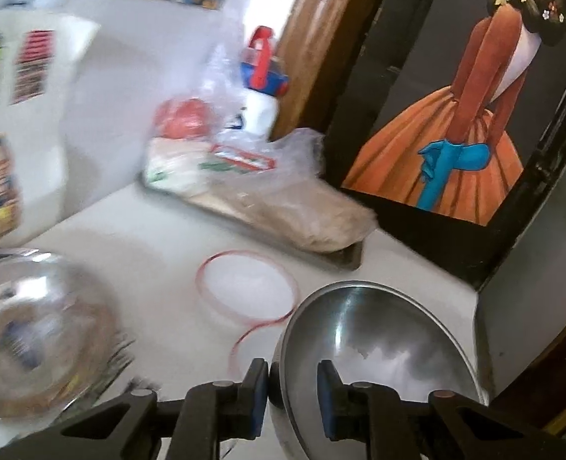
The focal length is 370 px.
Check whether the distance from the camera to point (234, 31) exceeds 30 centimeters. Return a boolean.
True
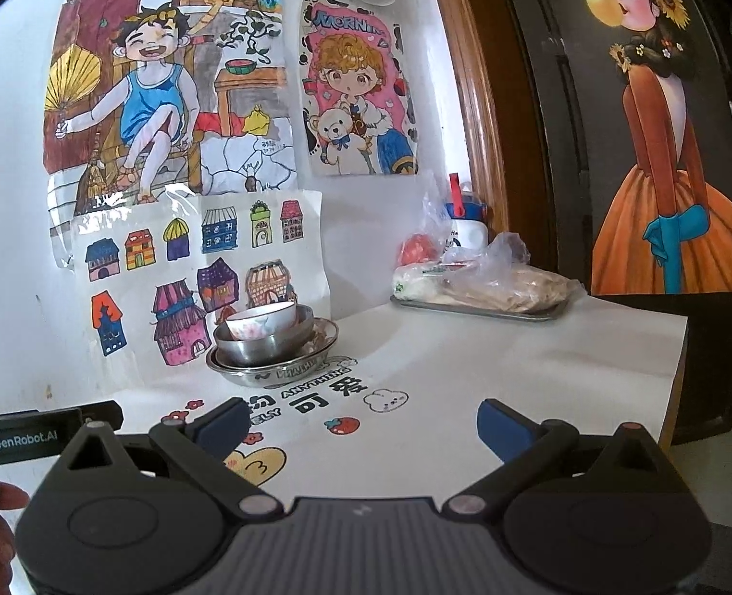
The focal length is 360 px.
Check whether the distance from the camera to point (219, 233) exceeds 22 centimeters. Return a boolean.
True
